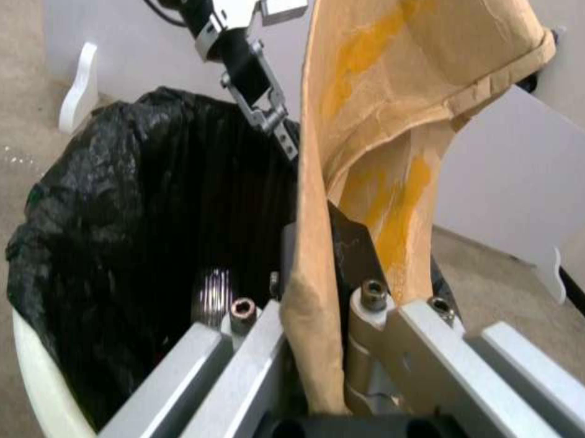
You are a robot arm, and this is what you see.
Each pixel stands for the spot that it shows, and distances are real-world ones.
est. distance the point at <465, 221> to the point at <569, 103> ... 805 millimeters.
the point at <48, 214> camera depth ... 175 millimeters.
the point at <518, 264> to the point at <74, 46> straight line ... 1522 millimeters.
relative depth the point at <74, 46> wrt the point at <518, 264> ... -502 millimeters.
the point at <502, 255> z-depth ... 1162 millimeters.
